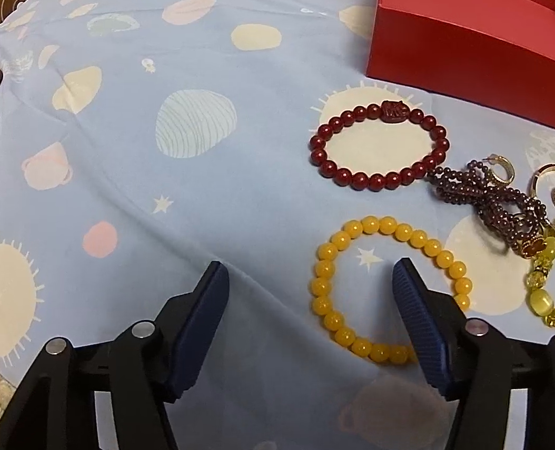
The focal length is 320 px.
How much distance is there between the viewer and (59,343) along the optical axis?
0.072 metres

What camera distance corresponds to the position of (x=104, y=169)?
0.498ft

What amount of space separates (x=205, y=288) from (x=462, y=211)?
115mm

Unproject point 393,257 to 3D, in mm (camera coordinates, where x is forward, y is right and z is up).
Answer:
(126, 47, -14)

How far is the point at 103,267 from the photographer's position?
0.131 metres

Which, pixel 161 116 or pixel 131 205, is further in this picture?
pixel 161 116

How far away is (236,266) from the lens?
0.423 feet

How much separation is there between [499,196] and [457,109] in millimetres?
61

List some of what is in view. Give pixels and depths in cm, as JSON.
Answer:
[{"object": "empty red box", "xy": [508, 49], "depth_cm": 11.6}]

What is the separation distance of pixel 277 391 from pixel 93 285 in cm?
8.9

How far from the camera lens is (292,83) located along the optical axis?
0.169 m

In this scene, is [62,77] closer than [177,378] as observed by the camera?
No

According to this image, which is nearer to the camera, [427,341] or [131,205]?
[427,341]

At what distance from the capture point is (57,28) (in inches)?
9.07

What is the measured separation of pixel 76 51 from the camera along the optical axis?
203 mm

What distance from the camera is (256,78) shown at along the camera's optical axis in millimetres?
171

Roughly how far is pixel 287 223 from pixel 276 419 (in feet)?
0.261

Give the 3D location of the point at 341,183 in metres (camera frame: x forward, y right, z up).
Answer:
(0.139, 0.028, 0.018)
